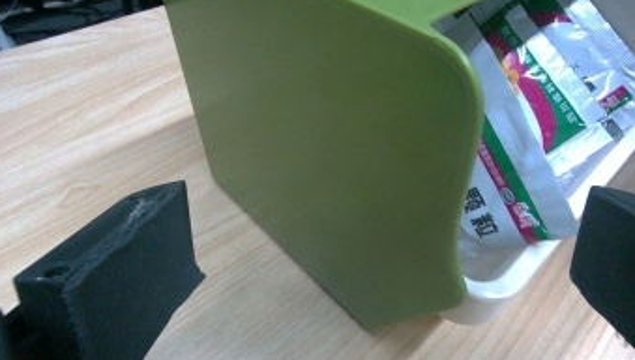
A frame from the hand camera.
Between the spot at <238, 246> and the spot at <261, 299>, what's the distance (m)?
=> 0.03 m
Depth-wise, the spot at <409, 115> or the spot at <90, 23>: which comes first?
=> the spot at <409, 115>
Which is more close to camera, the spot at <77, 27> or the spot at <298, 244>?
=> the spot at <298, 244>
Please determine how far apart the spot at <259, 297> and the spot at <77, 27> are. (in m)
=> 1.85 m
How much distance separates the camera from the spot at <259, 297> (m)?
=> 0.18 m
